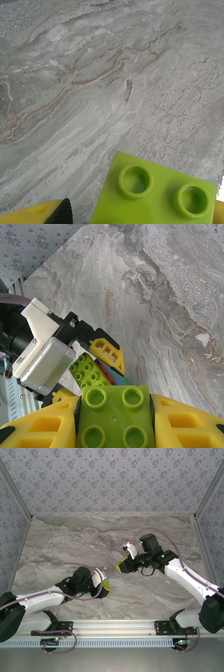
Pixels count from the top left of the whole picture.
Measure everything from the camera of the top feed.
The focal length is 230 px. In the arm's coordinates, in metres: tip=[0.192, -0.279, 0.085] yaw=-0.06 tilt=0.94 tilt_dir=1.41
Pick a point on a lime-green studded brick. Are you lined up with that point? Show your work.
Lime-green studded brick: pixel (154, 219)
Where the gripper would land, going straight down: (134, 212)
Gap right in the picture ≈ 0.001 m
Gap up in the picture ≈ -0.006 m
Picture right, in the arm's axes = (cos(yaw), sin(yaw)) = (cos(-0.06), sin(-0.06)) = (0.998, -0.060)
Picture up, in the arm's axes = (-sin(yaw), cos(yaw)) = (0.060, 0.998)
Move = gap right × picture right + gap up × picture up = 0.001 × (0.998, -0.060) + (-0.006) × (0.060, 0.998) = (0.001, -0.006) m
New position = tip + move = (0.192, -0.279) + (0.001, -0.006) = (0.193, -0.285) m
Distance to move = √(0.001² + (-0.006)²) = 0.006 m
Lined up (within 0.02 m)? 0.006 < 0.02, so yes
